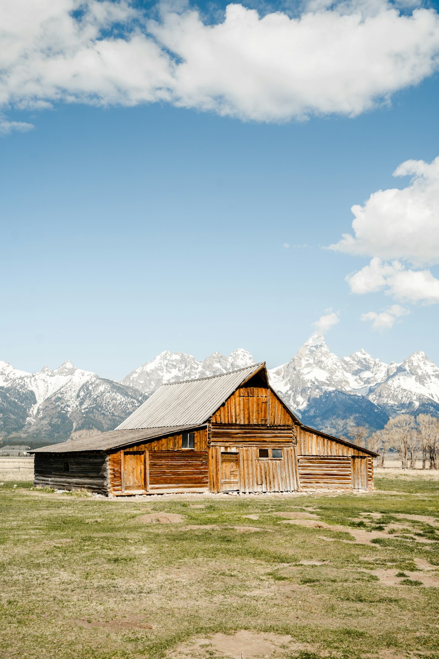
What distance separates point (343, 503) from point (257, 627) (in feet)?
77.2

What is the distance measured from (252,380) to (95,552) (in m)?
27.1

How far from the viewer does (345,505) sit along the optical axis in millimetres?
31500

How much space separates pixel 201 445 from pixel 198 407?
4443mm

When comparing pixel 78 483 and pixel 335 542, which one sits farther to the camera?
pixel 78 483

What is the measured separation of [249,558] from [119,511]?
1213cm

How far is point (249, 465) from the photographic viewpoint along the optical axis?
42062 millimetres

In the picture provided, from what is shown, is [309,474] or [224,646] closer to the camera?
[224,646]

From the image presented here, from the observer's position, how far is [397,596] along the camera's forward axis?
12.9 metres

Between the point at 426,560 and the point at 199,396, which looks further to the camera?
the point at 199,396

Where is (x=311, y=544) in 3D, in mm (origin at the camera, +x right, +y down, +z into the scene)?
(3040, 7122, 19281)

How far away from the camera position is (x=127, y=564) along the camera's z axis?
15805 mm

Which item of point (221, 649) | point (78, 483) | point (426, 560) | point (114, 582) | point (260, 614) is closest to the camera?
point (221, 649)

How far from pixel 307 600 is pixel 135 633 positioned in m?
4.06

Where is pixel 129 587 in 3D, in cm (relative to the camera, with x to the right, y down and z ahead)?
(-210, 600, 1353)

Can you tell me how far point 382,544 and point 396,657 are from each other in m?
10.7

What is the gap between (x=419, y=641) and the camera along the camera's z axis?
32.7 ft

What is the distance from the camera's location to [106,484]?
36.5 meters

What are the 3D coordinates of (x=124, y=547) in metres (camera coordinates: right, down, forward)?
(-2.98, 6.83, 18.19)

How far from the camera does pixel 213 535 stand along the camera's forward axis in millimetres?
20578

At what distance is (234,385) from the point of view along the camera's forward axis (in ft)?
143

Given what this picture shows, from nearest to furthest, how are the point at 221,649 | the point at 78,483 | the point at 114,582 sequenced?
the point at 221,649
the point at 114,582
the point at 78,483

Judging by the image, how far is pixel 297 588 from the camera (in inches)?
536
